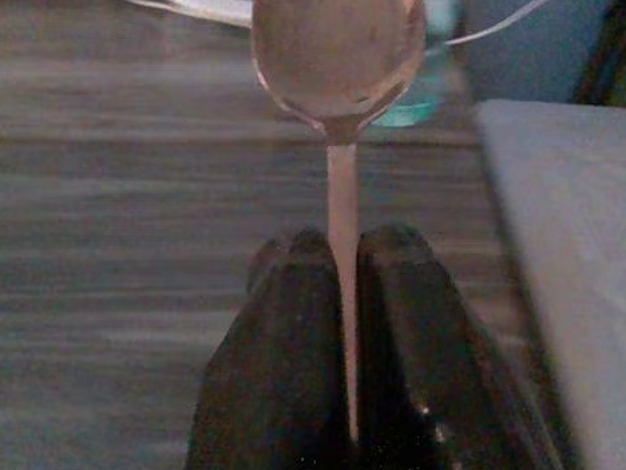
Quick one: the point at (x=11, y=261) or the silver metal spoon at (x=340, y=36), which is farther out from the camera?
The point at (x=11, y=261).

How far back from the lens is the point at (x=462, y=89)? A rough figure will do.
0.40 metres.

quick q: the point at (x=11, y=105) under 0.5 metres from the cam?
Yes.

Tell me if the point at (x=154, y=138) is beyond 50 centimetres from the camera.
No.

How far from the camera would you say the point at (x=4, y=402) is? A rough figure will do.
0.18 metres.

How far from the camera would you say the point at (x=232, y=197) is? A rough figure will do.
0.28 metres.

